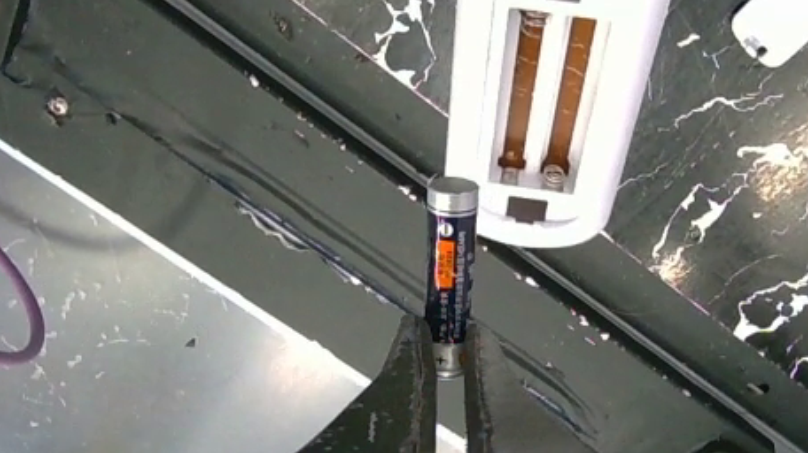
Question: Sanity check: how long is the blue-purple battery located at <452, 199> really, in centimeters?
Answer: 4 cm.

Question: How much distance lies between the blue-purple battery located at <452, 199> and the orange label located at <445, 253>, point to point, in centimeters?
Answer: 1 cm.

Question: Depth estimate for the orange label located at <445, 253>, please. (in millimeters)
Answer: 135 mm.

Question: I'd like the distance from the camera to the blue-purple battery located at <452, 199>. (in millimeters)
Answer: 131 mm.

